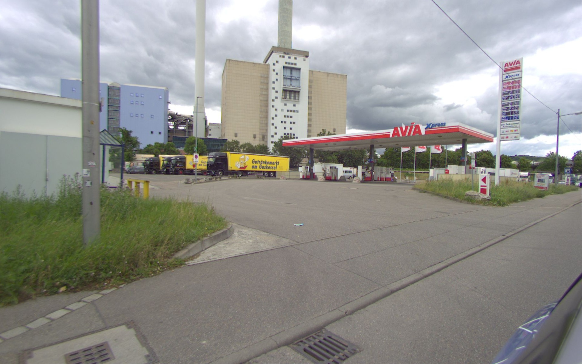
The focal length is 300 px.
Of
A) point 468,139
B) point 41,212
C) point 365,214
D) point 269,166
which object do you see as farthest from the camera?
point 269,166

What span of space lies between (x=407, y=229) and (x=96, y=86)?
7245mm

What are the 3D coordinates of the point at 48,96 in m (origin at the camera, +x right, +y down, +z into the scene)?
(-6.58, -2.18, 8.28)

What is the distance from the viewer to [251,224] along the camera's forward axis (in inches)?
310

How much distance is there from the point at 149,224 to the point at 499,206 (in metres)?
15.4

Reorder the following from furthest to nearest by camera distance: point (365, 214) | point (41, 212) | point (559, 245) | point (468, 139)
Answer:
point (468, 139) > point (365, 214) > point (559, 245) > point (41, 212)

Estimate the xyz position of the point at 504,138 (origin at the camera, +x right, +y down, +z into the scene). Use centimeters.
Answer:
(1703, -300, 2353)

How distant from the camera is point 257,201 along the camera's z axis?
1466 centimetres

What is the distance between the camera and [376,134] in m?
31.9

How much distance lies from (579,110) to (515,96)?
41.2ft

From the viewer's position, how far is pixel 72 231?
4090 mm

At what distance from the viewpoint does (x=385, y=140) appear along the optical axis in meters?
36.0

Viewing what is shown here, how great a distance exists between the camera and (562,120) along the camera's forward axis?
30.1 meters

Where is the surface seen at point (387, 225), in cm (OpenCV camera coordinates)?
(270, 122, 808)

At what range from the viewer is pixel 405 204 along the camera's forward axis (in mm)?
13777

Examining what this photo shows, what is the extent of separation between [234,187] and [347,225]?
18.0 metres

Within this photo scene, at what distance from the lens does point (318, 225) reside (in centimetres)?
792

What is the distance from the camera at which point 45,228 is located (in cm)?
443

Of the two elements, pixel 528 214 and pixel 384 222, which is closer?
pixel 384 222

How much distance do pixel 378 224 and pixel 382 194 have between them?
10.6m

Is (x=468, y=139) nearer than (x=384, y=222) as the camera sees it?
No

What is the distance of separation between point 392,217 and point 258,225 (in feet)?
15.3

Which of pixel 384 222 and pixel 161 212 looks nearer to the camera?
pixel 161 212
